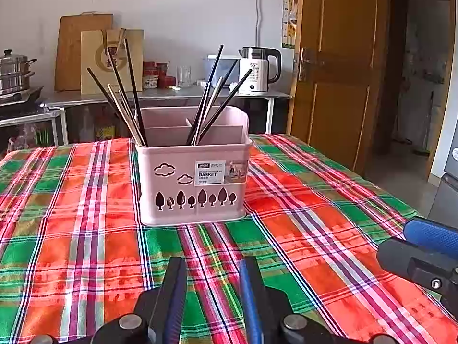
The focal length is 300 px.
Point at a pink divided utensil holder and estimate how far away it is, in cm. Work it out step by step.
Location: (188, 183)
Edge pixels: (138, 167), (247, 164)
Apparent span = sqrt((247 - 138)^2 + (167 - 164)^2) = 109 px
Real span: about 13.8 cm
Distance = focal length * real span / apparent span = 300 * 13.8 / 109 = 38.0 cm
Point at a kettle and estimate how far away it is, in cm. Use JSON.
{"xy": [255, 57], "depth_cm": 131.5}
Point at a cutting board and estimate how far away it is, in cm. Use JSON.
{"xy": [70, 24], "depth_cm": 130.3}
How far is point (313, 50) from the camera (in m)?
1.382
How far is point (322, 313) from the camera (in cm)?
26.2
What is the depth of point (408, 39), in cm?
267.4
